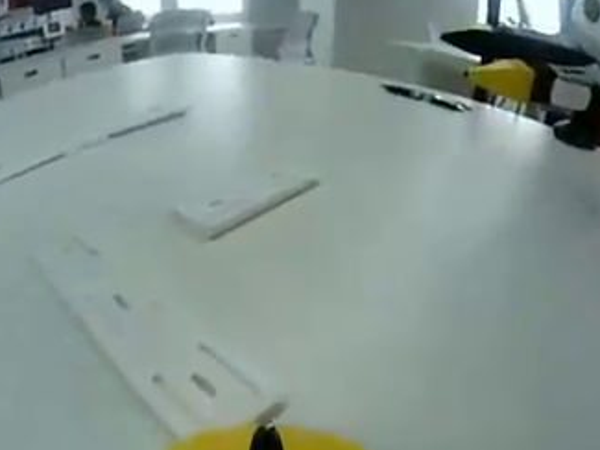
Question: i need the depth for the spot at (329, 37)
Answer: Estimated at 387.0 cm.

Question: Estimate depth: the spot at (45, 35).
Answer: It's roughly 388.1 cm from the lens.

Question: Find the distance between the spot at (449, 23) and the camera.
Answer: The depth is 382.1 cm.

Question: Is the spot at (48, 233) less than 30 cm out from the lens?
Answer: yep

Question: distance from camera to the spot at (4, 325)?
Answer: The depth is 14.3 cm.

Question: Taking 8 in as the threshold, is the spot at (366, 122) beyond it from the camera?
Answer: yep

